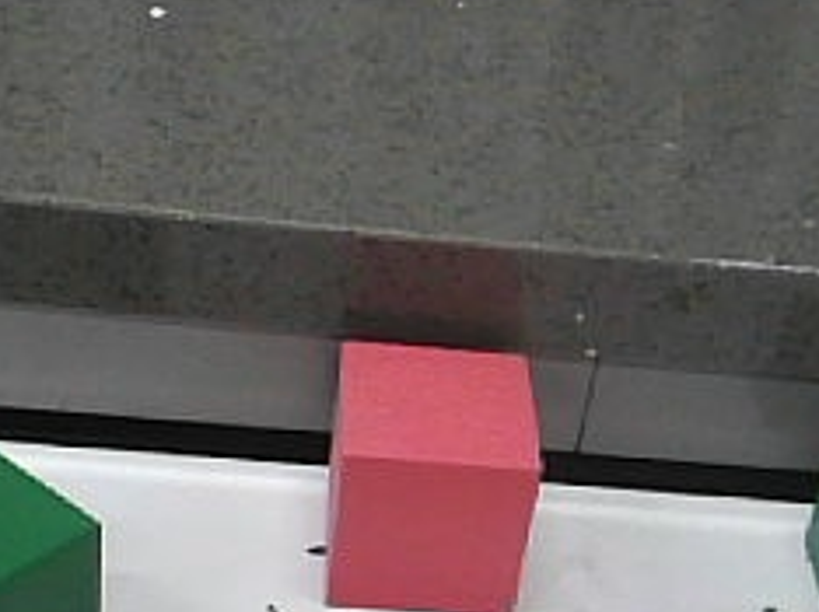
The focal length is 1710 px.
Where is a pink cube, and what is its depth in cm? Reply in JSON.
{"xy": [432, 480], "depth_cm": 50.1}
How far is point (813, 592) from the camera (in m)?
0.558
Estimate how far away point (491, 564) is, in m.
0.520
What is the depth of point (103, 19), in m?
0.643
